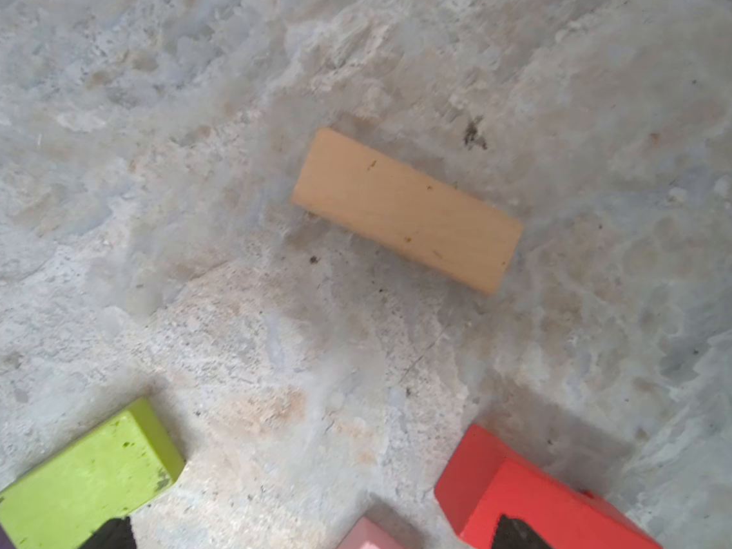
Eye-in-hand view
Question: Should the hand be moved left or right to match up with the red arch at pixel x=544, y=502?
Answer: right

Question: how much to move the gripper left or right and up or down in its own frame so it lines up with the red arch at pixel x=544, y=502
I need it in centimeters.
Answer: 7.4 right; 2.8 down

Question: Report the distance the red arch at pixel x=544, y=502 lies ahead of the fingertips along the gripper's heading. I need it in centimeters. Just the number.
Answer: 3.1

